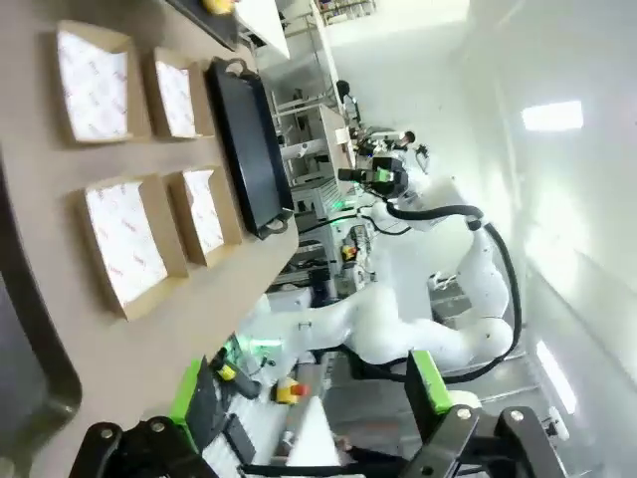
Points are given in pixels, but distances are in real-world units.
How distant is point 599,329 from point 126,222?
3070 millimetres

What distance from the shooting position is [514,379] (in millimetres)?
3623

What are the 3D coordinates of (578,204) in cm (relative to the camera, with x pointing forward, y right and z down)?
(233.0, 207.5, -30.9)

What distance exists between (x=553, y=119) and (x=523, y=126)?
64.5cm

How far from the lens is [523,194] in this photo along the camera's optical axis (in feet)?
11.167

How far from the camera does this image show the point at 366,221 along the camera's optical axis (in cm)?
284.1

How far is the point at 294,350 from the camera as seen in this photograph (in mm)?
945

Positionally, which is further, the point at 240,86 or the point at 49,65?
the point at 240,86

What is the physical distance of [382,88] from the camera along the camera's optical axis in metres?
4.168

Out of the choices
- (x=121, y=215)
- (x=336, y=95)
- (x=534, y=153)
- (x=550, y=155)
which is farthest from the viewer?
(x=336, y=95)

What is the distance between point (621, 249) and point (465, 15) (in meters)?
3.362

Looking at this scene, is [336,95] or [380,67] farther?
[380,67]

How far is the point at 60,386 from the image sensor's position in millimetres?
235

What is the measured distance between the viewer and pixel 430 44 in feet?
12.626

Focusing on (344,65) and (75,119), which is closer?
(75,119)

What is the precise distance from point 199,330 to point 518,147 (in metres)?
3.785

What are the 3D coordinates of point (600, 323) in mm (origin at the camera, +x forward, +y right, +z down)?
(2132, 2192, 617)

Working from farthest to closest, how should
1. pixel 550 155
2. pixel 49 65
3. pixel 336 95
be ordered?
pixel 336 95 > pixel 550 155 > pixel 49 65

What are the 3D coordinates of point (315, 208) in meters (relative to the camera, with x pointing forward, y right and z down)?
(2.611, -0.021, -0.253)

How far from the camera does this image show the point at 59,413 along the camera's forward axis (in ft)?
0.718

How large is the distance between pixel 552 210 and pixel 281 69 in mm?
3464

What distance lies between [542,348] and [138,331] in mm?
4075

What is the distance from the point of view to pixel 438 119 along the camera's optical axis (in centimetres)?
423.8
